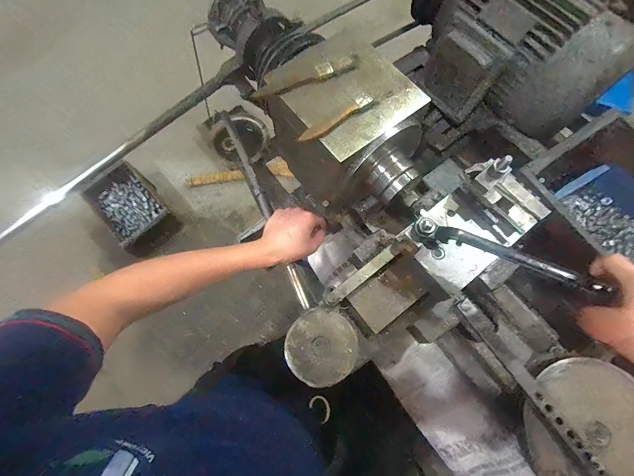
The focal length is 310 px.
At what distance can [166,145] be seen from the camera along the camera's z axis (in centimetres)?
148.1

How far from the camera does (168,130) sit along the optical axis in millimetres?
1438

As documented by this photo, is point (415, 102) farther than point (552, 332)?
No

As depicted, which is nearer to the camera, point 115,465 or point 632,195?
point 115,465

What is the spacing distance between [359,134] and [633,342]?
339 millimetres

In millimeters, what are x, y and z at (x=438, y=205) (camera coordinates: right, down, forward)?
(185, -49, 465)

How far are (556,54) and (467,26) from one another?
139 millimetres

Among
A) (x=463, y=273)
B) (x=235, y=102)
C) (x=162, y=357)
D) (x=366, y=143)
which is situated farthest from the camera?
(x=162, y=357)

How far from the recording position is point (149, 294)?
14.39 inches

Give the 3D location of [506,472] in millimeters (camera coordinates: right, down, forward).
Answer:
(300, 371, 483)

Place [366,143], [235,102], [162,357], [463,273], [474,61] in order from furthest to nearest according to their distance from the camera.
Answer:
[162,357]
[235,102]
[474,61]
[463,273]
[366,143]

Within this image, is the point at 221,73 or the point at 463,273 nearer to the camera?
the point at 463,273

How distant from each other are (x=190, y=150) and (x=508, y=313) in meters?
1.526

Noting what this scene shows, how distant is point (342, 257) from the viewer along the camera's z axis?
0.622m

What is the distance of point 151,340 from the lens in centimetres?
127.7

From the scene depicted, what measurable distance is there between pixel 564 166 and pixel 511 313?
42.9cm

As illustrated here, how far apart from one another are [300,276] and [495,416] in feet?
2.064

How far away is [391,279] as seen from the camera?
1.537 ft

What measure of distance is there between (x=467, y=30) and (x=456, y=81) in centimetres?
7.4

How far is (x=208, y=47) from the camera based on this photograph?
110.6 cm

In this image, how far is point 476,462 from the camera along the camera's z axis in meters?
0.515

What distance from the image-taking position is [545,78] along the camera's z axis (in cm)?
49.1

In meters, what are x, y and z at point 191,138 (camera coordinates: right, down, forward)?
(-0.618, -0.492, 1.511)
